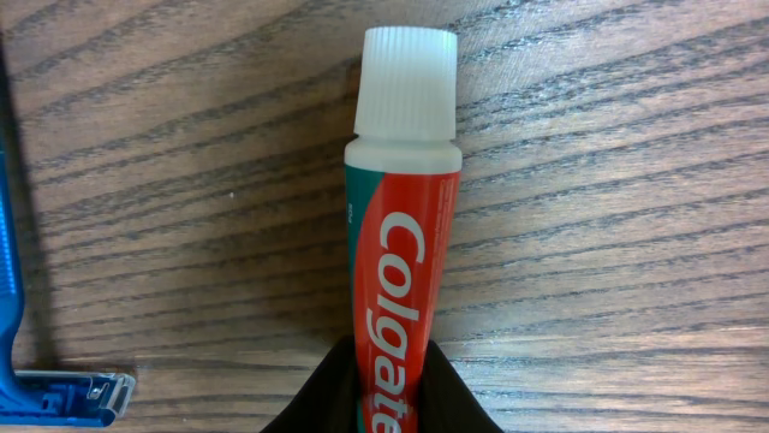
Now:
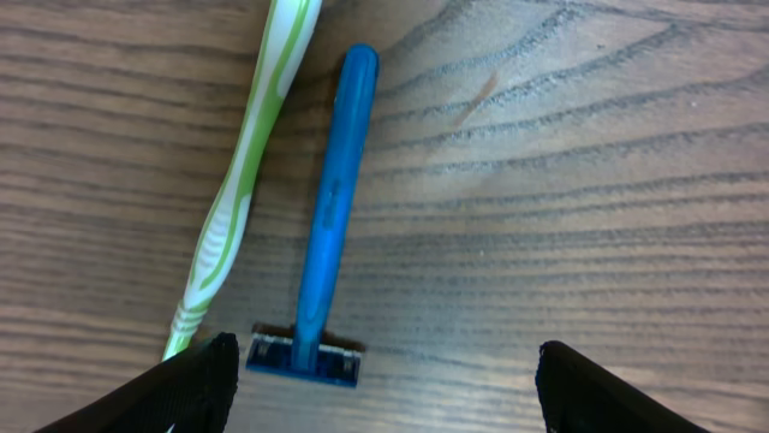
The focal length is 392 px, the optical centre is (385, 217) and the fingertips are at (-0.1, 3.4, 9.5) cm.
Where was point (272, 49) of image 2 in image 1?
out of view
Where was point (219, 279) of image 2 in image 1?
out of view
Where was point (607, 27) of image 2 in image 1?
out of view
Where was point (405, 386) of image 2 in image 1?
[205, 412]
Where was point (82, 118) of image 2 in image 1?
out of view
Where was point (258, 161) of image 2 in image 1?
out of view
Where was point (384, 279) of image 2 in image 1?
[115, 260]
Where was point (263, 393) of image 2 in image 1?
out of view
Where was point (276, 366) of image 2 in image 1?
out of view
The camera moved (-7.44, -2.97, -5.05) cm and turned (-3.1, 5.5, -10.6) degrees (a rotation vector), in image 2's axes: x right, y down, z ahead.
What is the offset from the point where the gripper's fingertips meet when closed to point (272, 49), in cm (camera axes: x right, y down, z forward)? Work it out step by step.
Same point in image 1: out of view, so can't triangulate
Depth by eye ~ 10.9 cm
Right of the camera = (x - centre x) * depth / focal length = (272 - 385) * 10.9 / 392 = -3.1 cm
Down from the camera = (y - centre y) * depth / focal length = (49 - 217) * 10.9 / 392 = -4.7 cm
From the fingertips = (right, down, depth) - fingertips = (-3.1, -4.7, 10.9) - (-0.1, 3.4, 9.5) = (-3.0, -8.1, 1.4) cm
Between the fingers? no
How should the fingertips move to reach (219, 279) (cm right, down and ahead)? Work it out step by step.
Same point in image 1: out of view, so can't triangulate
Depth by eye ~ 12.6 cm
Right of the camera = (x - centre x) * depth / focal length = (219 - 385) * 12.6 / 392 = -5.3 cm
Down from the camera = (y - centre y) * depth / focal length = (279 - 217) * 12.6 / 392 = 2.0 cm
From the fingertips = (right, down, depth) - fingertips = (-5.3, 2.0, 12.6) - (-0.1, 3.4, 9.5) = (-5.2, -1.4, 3.1) cm
Between the fingers? no
